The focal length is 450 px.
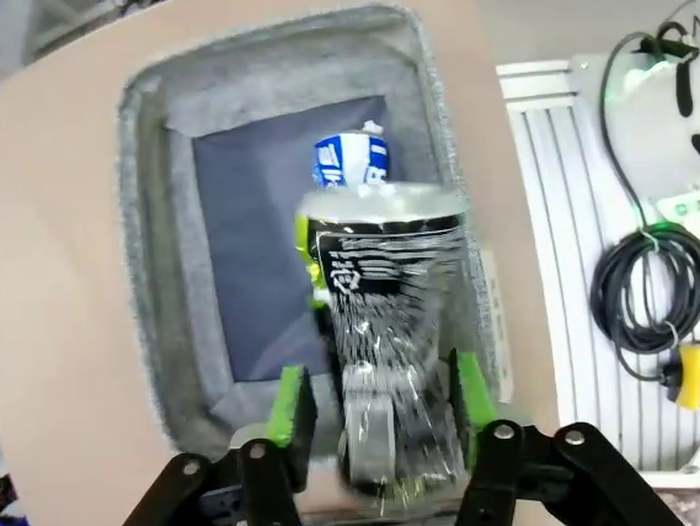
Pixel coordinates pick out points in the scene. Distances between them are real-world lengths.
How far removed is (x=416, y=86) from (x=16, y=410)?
512 mm

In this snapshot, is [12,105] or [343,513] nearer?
[343,513]

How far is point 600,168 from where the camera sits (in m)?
0.447

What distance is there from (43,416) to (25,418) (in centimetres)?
3.4

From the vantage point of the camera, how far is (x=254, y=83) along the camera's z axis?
0.330 meters

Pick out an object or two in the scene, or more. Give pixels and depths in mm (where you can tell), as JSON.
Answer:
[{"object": "silver can", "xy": [388, 323]}, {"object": "Can basket", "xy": [149, 275], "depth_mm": 288}]

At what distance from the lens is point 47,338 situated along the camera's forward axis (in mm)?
366

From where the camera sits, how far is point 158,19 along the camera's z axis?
1.183ft

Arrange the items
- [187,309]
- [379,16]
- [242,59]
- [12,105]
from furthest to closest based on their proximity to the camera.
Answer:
[12,105]
[187,309]
[242,59]
[379,16]

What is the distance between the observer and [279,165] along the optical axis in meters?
0.340

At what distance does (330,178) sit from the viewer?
0.293 metres

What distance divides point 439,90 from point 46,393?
1.476 feet

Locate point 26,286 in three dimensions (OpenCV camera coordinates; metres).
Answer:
(-0.331, 0.023, 0.370)

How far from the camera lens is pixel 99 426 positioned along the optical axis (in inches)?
14.15

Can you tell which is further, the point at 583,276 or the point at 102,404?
the point at 583,276

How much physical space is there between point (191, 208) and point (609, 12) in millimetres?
773

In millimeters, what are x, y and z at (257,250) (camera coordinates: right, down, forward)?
(-72, -10, 341)

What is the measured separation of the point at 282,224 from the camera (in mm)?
339
